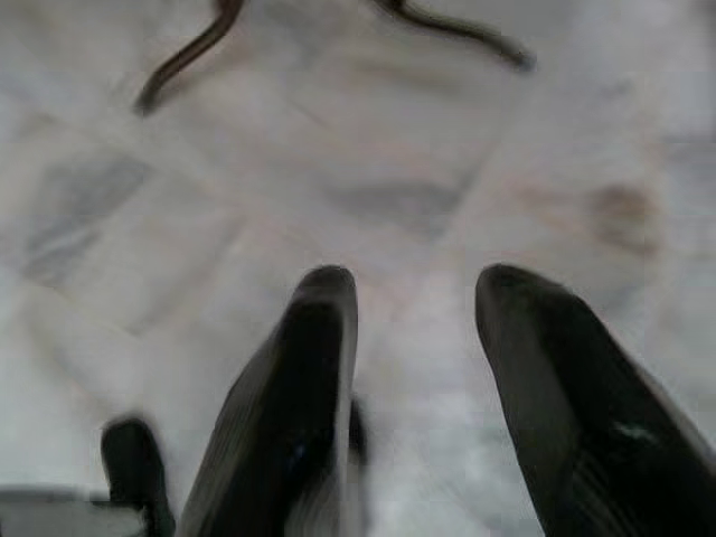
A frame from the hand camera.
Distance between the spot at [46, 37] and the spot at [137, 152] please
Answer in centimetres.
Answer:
30.5 cm
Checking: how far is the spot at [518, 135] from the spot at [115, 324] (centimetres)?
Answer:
71.8 cm
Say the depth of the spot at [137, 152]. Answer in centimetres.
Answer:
78.5 cm
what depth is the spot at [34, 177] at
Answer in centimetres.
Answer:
79.2 cm
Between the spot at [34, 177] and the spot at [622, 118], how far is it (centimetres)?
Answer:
102.9 cm
